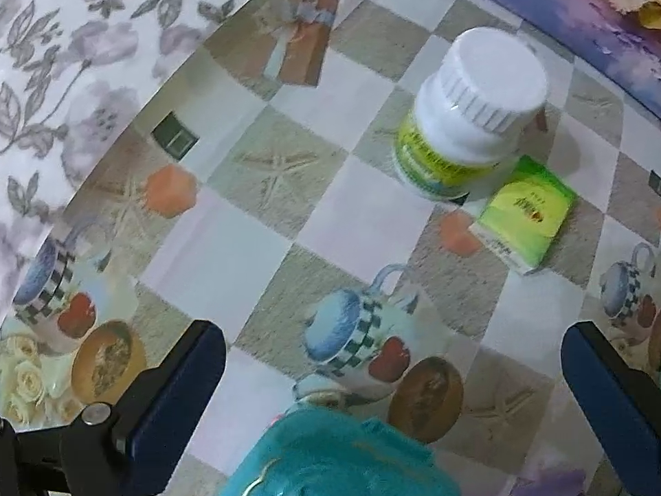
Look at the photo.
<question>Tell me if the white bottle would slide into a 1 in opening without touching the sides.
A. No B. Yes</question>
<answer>A</answer>
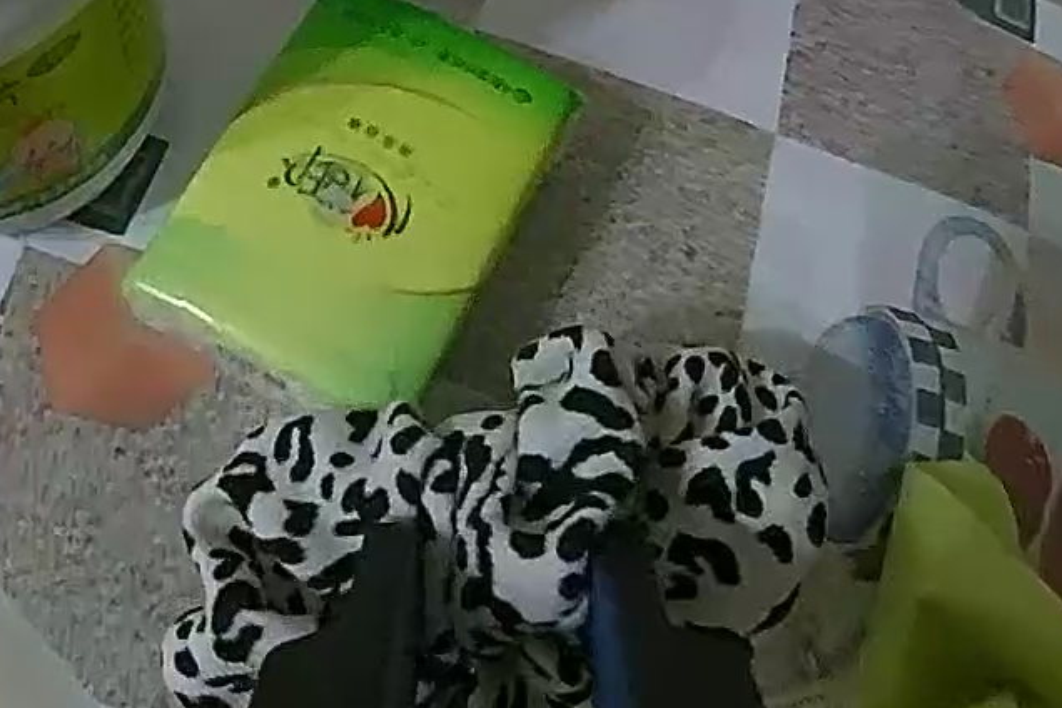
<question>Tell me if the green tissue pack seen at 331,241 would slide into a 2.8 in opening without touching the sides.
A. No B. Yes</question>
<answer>B</answer>
